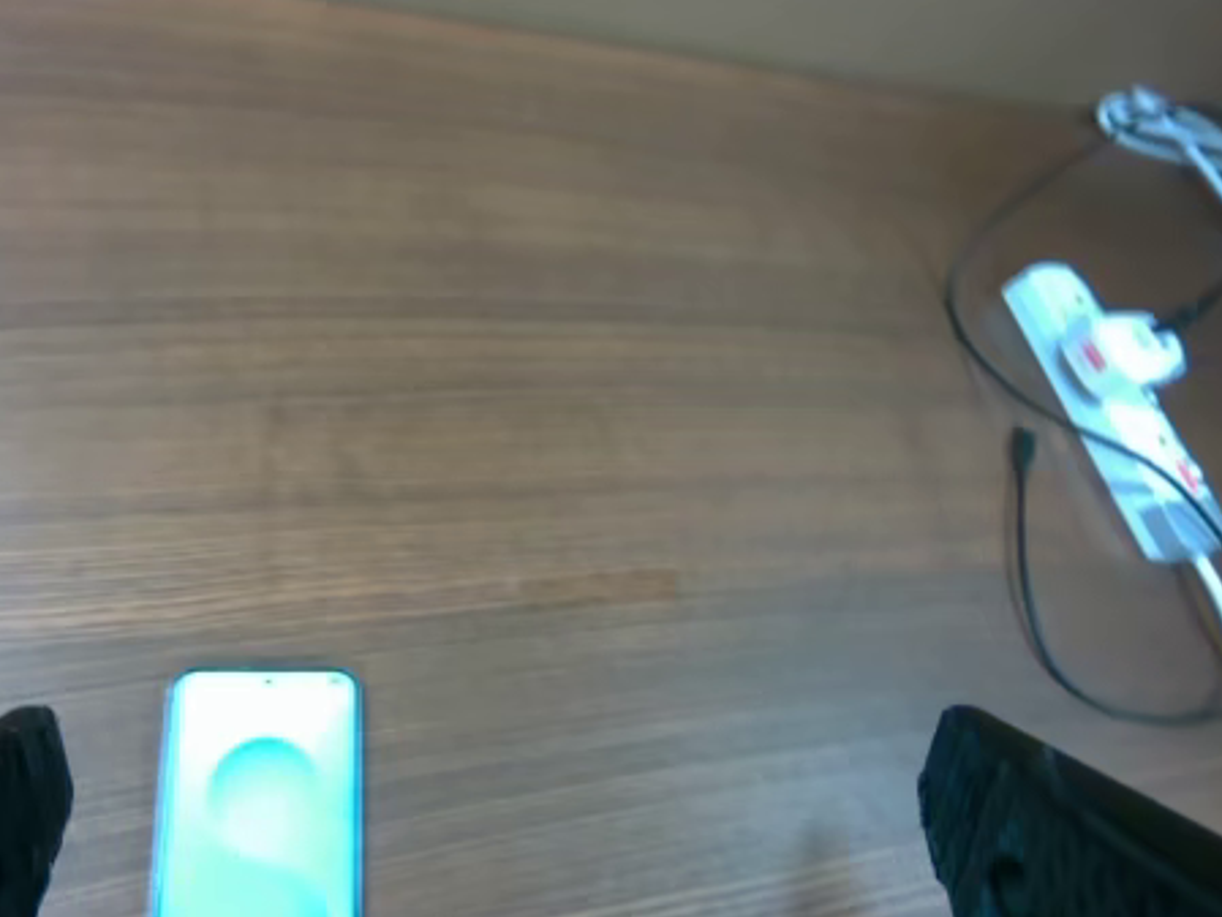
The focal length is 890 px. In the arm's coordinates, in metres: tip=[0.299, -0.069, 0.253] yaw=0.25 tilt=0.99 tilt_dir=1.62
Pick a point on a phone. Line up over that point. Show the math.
Phone: at (262, 733)
Where the gripper would land: (282, 867)
Offset right in the image ≈ -0.013 m
Offset up in the image ≈ 0.046 m
Image right, in the arm's axes = (cos(yaw), sin(yaw)) = (cos(0.25), sin(0.25)) = (0.969, 0.247)
Image up, in the arm's axes = (-sin(yaw), cos(yaw)) = (-0.247, 0.969)
Move = offset right · image right + offset up · image up = -0.013 · (0.969, 0.247) + 0.046 · (-0.247, 0.969) = (-0.024, 0.041) m
Goal = tip + move = (0.299, -0.069) + (-0.024, 0.041) = (0.275, -0.028) m
Length of the move = √((-0.024)² + 0.041²) = 0.048 m
Lined up to begin with (within 0.02 m)? 0.048 ≥ 0.02, so no
